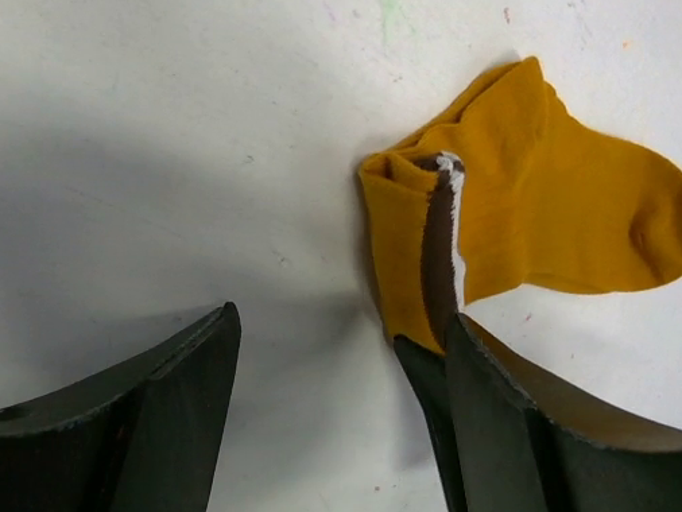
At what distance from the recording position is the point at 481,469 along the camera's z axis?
0.346 ft

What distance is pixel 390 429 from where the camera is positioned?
0.220 m

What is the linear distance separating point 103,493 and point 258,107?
0.104m

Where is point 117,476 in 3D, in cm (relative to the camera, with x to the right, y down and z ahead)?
(-3.3, 3.2, 7.8)

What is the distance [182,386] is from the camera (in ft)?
0.340

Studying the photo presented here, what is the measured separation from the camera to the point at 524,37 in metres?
0.211

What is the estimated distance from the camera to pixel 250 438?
173 mm

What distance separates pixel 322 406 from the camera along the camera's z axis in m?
0.191

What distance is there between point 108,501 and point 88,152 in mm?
79

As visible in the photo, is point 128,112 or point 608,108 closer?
point 128,112

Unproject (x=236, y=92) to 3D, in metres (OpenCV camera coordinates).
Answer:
(-0.028, -0.043, 0.141)

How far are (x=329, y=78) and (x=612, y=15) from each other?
6.91 inches

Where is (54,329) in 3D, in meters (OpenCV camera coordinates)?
(-0.068, 0.017, 0.127)

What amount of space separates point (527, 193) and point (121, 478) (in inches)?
7.72

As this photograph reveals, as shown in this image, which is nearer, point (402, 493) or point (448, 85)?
point (448, 85)

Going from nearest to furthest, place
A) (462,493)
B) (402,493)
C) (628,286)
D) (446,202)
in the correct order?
1. (446,202)
2. (462,493)
3. (402,493)
4. (628,286)

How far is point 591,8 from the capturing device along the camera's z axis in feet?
0.775

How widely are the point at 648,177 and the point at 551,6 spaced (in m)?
0.124

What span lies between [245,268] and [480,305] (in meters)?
0.126

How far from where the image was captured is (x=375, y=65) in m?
0.167

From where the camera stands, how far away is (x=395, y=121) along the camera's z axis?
17.9 centimetres

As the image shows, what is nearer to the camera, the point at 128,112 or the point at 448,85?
the point at 128,112

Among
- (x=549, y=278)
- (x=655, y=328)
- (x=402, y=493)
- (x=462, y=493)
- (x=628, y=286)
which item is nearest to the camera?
(x=462, y=493)
